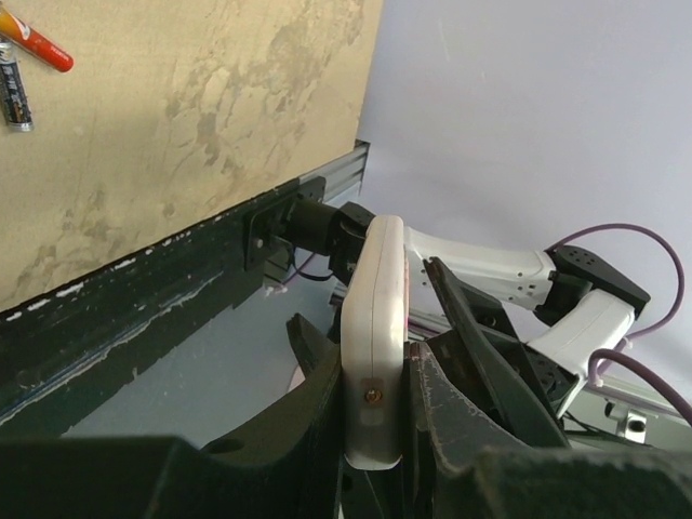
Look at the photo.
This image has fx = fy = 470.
How far away along the pointing direction is the red-orange battery at pixel x=5, y=24 from the gripper fingertips (millimeters)? Leave out the unit. -> 139
gripper has to go left to reach the red-orange battery at pixel x=5, y=24? -> yes
